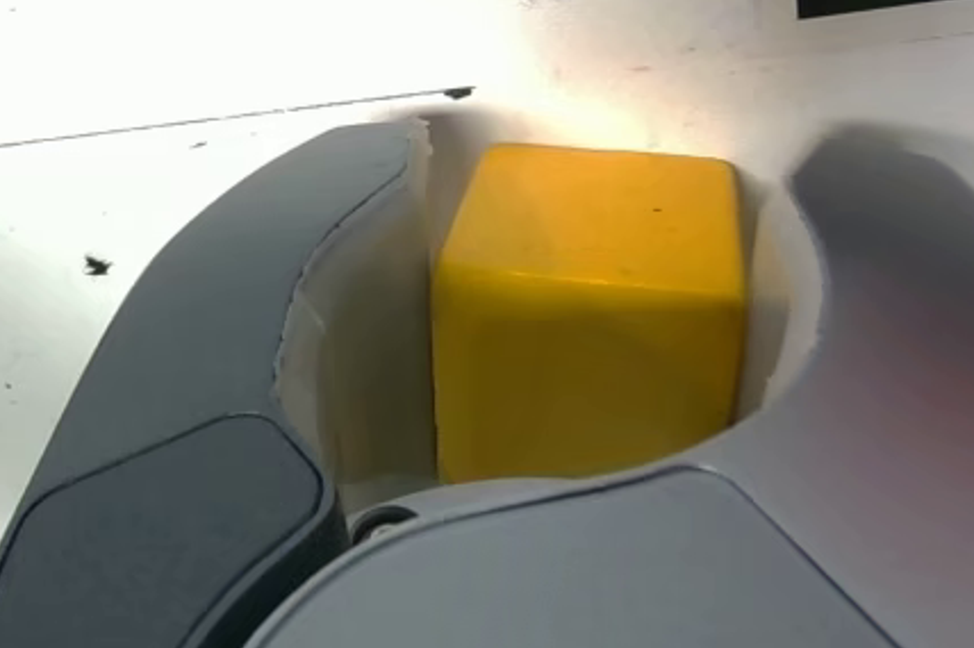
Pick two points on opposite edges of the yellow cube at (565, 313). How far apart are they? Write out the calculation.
True span ≈ 4.0 cm
Edges: (433, 313), (743, 313)
Span in the image = 743 − 433 = 310 px
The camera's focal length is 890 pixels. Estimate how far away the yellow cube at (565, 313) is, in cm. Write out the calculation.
Depth = focal length × true span / span in the image = 890 × 4.0 / 310 = 11.5 cm
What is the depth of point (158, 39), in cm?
15.8
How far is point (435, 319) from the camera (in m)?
0.122
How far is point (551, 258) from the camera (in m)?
0.119
